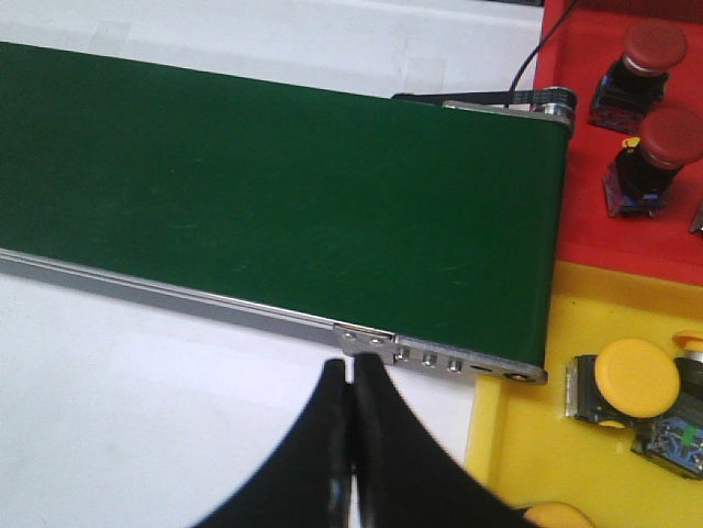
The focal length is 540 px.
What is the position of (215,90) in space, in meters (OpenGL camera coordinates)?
(-0.092, 0.107, -0.357)

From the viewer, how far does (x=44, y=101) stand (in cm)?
36.9

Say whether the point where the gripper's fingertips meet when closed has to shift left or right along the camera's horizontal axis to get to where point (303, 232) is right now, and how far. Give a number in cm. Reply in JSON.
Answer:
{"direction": "left", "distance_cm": 3.1}

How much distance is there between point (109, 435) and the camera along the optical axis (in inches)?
13.77

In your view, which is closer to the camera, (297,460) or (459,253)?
(297,460)

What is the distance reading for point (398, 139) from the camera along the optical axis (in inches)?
13.03

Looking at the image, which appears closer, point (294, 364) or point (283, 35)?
point (294, 364)

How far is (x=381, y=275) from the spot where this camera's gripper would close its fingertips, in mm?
183

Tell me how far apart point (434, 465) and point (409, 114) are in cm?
28.8

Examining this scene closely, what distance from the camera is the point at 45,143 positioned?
1.166ft

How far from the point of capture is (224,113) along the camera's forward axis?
350mm

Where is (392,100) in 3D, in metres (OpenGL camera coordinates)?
(0.024, 0.096, -0.342)

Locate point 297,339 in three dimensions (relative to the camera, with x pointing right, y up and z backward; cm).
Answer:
(-4.0, -5.9, -36.5)

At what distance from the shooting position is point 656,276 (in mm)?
321

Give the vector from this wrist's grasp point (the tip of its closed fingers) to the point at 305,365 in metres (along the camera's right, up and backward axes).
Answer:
(-0.034, -0.043, -0.240)

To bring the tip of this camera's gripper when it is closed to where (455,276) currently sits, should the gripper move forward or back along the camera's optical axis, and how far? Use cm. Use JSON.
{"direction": "forward", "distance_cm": 17.7}

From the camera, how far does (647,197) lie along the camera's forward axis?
0.34m

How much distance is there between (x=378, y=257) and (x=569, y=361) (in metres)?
0.14

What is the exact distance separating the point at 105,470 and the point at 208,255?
0.15 m

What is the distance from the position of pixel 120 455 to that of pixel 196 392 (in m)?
0.06

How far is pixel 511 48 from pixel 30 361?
0.43m

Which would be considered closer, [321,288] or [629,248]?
[321,288]

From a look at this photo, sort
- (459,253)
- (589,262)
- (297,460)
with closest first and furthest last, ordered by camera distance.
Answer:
(297,460) → (459,253) → (589,262)

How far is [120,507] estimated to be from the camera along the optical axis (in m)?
0.33

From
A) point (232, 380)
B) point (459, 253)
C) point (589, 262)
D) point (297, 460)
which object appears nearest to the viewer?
point (297, 460)

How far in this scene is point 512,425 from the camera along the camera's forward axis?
0.33m
